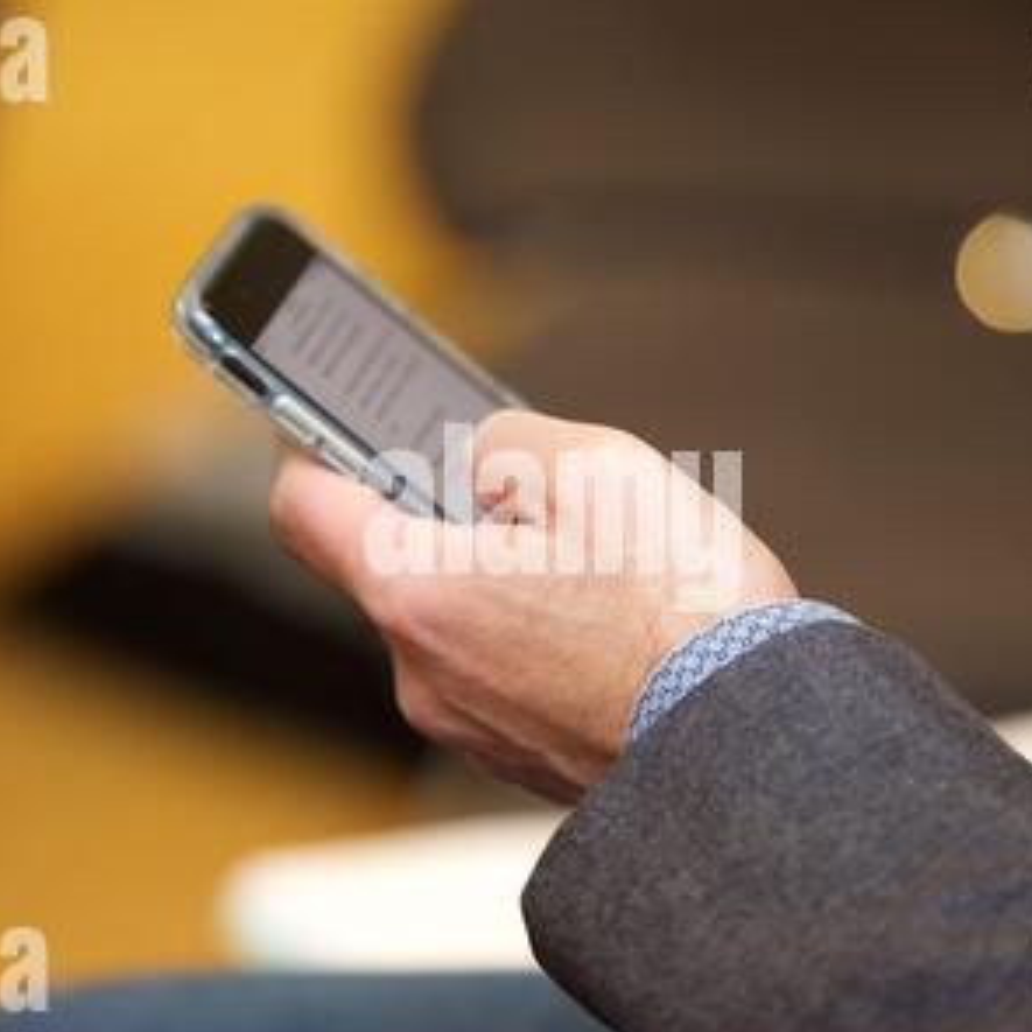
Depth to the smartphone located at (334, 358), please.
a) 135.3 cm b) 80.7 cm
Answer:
b)
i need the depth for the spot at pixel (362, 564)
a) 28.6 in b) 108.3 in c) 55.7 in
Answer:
a)
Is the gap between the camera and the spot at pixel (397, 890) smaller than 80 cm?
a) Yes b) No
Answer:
b)
